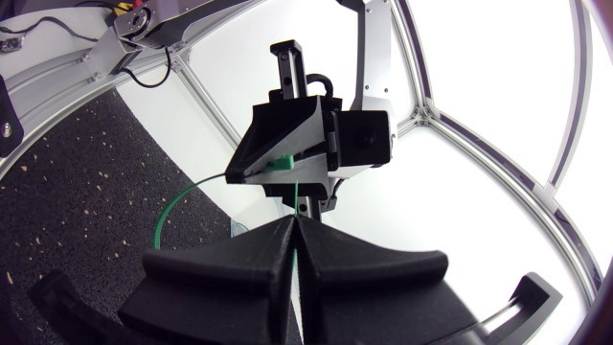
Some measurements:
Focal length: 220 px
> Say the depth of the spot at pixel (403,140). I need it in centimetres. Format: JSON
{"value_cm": 88}
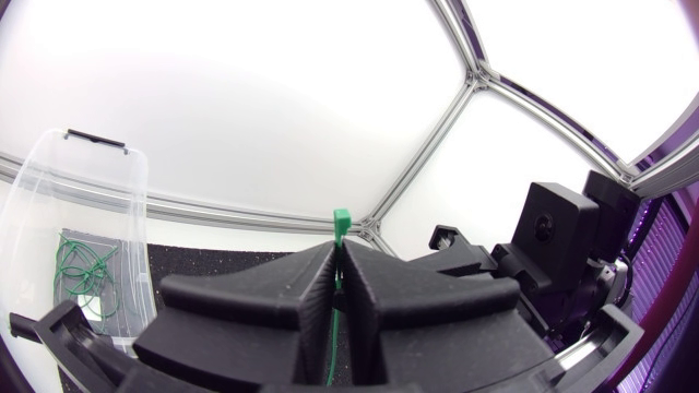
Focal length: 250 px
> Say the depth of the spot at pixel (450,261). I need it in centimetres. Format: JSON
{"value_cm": 12}
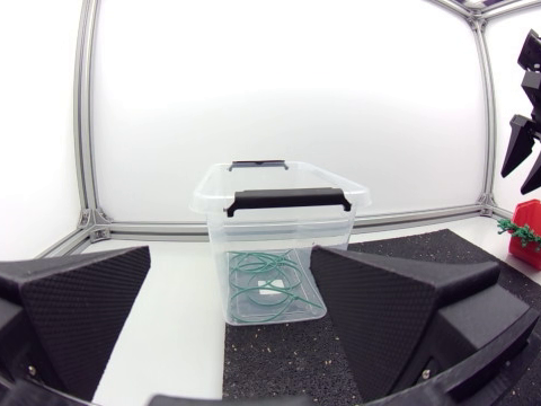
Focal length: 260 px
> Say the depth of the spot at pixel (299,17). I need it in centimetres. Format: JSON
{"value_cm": 53}
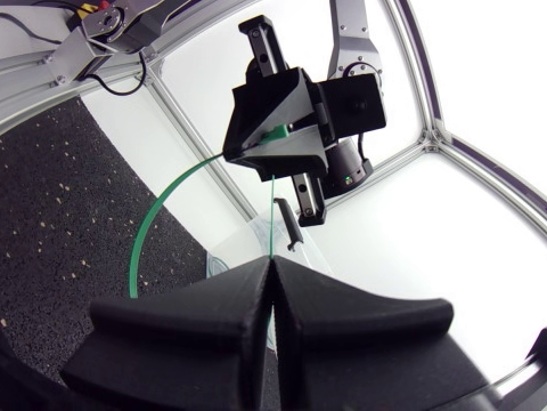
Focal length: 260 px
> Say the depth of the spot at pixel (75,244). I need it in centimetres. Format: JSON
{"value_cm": 20}
